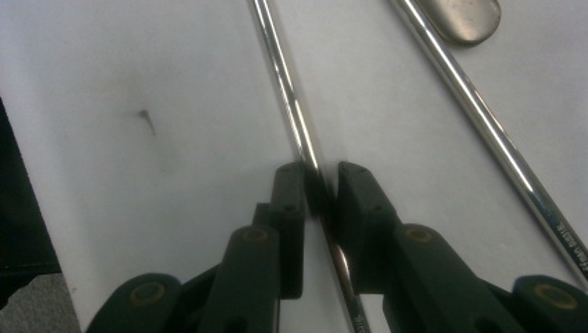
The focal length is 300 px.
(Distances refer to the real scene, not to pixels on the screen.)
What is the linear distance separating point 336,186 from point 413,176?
33 mm

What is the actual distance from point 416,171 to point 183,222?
87 mm

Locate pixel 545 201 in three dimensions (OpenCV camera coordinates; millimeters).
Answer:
(94, 13, 112)

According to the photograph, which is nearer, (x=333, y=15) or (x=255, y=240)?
(x=255, y=240)

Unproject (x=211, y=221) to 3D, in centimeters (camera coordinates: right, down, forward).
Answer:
(-3.0, 2.0, 11.1)

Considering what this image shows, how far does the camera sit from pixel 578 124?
10.8 cm

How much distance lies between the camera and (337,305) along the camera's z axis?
0.119m

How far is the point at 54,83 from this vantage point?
0.329 feet

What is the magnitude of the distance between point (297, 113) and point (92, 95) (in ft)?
0.229

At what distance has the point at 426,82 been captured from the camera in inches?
4.08

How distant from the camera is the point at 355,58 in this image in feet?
0.333

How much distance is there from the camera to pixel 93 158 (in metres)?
0.105

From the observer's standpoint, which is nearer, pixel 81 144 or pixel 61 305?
pixel 81 144

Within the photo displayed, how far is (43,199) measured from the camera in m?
0.108

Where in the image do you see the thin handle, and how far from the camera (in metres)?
(289, 97), 0.103 metres

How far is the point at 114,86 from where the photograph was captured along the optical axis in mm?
101

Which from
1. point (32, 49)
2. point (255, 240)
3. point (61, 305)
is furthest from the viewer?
point (61, 305)

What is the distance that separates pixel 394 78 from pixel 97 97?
0.332 ft
